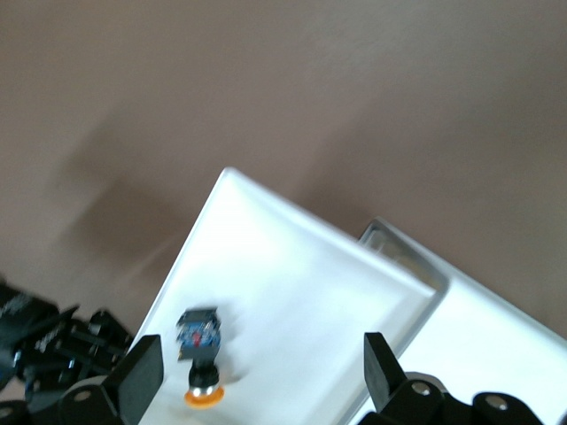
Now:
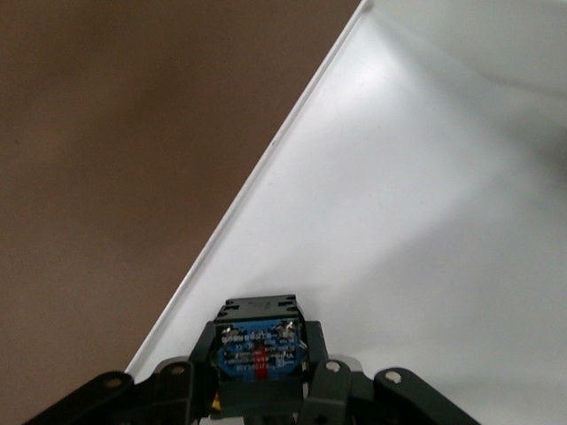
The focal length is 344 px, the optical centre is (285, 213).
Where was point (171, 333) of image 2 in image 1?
[155, 316]
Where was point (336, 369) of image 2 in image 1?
on the gripper
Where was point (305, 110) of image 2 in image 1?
[208, 213]
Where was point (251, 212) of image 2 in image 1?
[187, 261]
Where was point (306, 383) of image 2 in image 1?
on the gripper
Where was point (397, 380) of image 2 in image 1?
on the gripper
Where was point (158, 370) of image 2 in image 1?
on the gripper
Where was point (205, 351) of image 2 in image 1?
on the gripper
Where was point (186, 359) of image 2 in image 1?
on the gripper
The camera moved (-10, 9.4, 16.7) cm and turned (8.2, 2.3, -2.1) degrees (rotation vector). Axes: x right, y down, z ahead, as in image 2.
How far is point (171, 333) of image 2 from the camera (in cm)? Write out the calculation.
Match in image 1: (155, 316)
Lens distortion: small
Without the rotation = (155, 316) rotated by (-8.2, -2.3, 2.1) degrees = (126, 369)
Parallax in x = 126 - 171 = -45 px
Pixels from centre = 126 - 285 = -159 px
Depth = (focal length · move right - pixels from centre · move ahead) / parallax = (344 · (-10) - (-159) · 16.7) / (-45) = (-3440 - (-2655.3)) / (-45) = -784.7 / (-45) = 17.4 cm
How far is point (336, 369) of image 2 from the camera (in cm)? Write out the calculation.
Match in image 1: it moves with the camera, so can't triangulate
Estimated depth ≈ 11.4 cm
